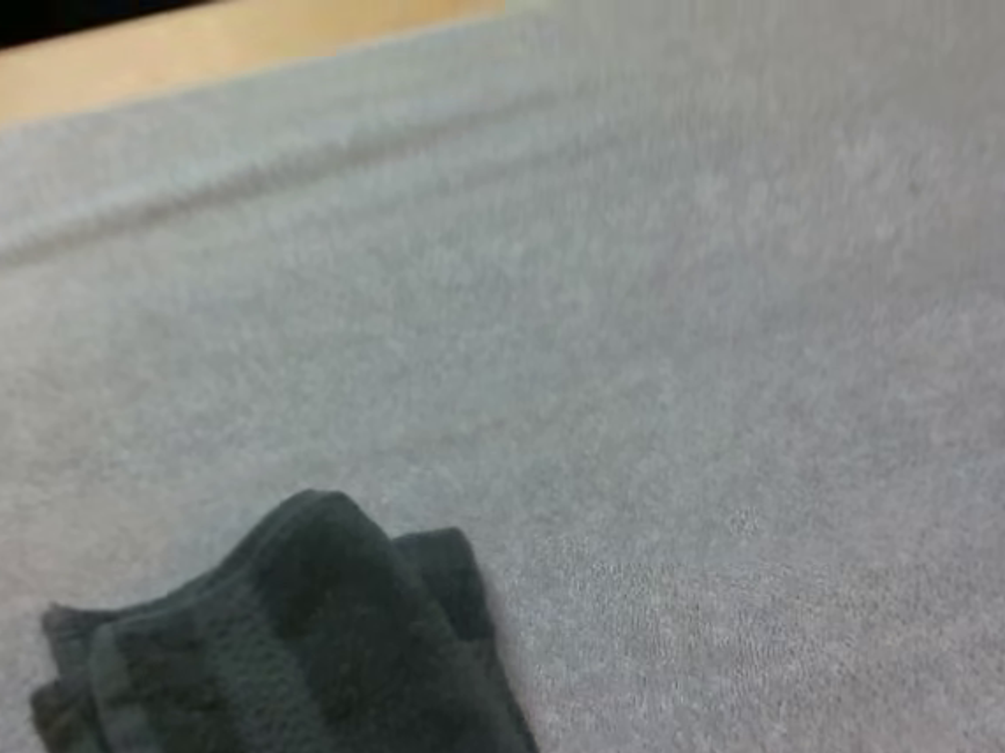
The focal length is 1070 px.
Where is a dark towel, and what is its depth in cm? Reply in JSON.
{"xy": [296, 695], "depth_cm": 37.9}
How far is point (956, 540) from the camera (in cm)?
41.9
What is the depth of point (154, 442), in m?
0.45
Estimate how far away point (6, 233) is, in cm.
48.7
